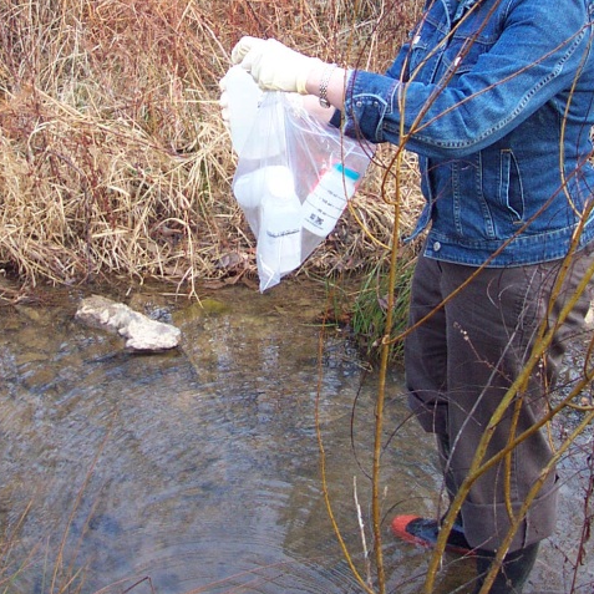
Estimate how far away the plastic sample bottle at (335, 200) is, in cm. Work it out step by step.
Edge pixels: (347, 166), (309, 232)
Physical size ≈ 19.2 cm
Size in pixels = sqrt((347 - 309)^2 + (232 - 166)^2) = 76 px
Focal length ≈ 1000 px
Distance = focal length * physical size / size in pixels = 1000 * 19.2 / 76 = 252.6 cm
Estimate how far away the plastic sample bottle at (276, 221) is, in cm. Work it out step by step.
Edge pixels: (278, 165), (275, 285)
Physical size ≈ 31.4 cm
Size in pixels = sqrt((278 - 275)^2 + (285 - 165)^2) = 120 px
Distance = focal length * physical size / size in pixels = 1000 * 31.4 / 120 = 261.7 cm
